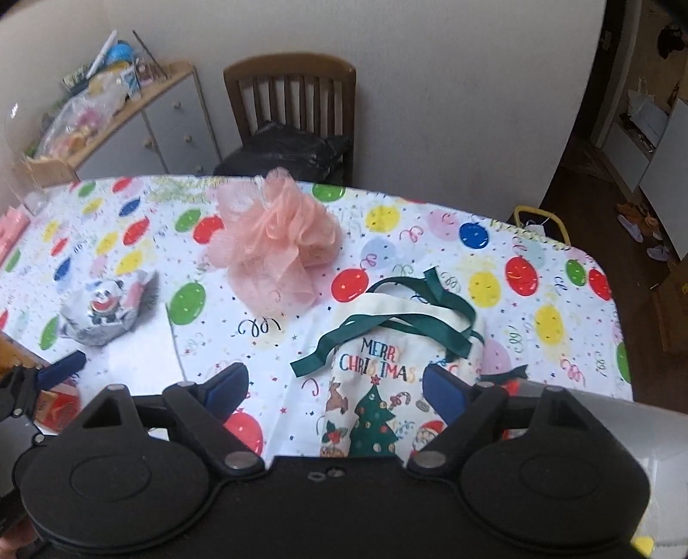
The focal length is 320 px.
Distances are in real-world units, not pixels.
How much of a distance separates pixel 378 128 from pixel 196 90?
2.154ft

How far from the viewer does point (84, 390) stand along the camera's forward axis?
0.26 meters

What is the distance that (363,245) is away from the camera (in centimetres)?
34.8

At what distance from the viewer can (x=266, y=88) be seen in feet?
2.90

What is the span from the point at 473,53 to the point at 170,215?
0.90 metres

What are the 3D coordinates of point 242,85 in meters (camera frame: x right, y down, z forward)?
(-0.320, -0.690, 0.870)

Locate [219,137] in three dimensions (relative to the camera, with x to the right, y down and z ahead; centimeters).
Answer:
(-46.0, -60.6, 108.1)

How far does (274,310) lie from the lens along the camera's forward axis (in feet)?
1.01

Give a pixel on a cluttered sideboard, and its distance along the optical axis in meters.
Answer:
[142, 112], 0.669 meters

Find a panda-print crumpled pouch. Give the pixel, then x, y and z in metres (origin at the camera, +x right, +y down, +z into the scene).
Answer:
(105,310), at (-0.260, 0.019, 0.289)

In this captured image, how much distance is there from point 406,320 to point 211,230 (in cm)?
26.5

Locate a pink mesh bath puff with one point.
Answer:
(275, 240)

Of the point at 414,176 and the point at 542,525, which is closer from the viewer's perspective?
the point at 542,525

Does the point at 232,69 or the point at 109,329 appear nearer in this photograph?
the point at 109,329

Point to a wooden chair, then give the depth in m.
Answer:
[292, 99], 0.905 m

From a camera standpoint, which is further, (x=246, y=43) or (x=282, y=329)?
(x=246, y=43)

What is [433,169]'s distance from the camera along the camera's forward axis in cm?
105.5

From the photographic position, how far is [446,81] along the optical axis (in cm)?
76.9

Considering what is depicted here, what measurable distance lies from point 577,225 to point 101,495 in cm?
197.9

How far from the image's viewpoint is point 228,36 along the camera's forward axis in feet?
2.39

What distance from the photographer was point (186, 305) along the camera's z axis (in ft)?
1.03
